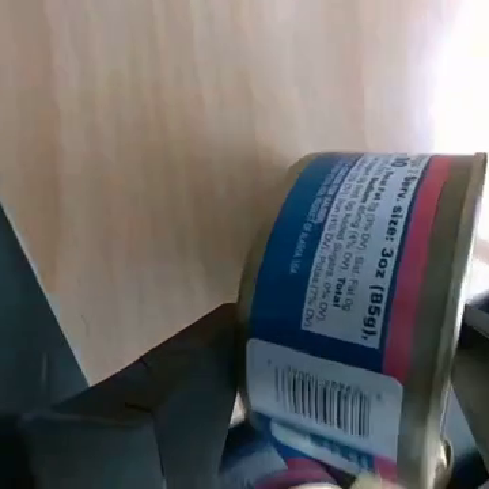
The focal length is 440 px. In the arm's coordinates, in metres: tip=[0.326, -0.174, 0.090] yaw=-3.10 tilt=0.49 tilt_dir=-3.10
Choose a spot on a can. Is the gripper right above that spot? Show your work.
Can: at (360, 326)
Going straight down, the gripper lands at: (350, 320)
Gap right in the picture ≈ -0.012 m, ignoring height (the point only appears right of the landing spot because of the viewpoint)
Gap up in the picture ≈ 0.014 m
Picture right, in the arm's axes = (cos(yaw), sin(yaw)) = (cos(-3.10), sin(-3.10)) = (-0.999, -0.042)
Picture up, in the arm's axes = (-sin(yaw), cos(yaw)) = (0.042, -0.999)
Move = gap right * picture right + gap up * picture up = -0.012 * (-0.999, -0.042) + 0.014 * (0.042, -0.999) = (0.013, -0.013) m
Goal = tip + move = (0.326, -0.174) + (0.013, -0.013) = (0.339, -0.187) m
Length of the move = sqrt(0.013^2 + (-0.013)^2) = 0.018 m
Lined up (within 0.02 m)? 0.018 < 0.02, so yes
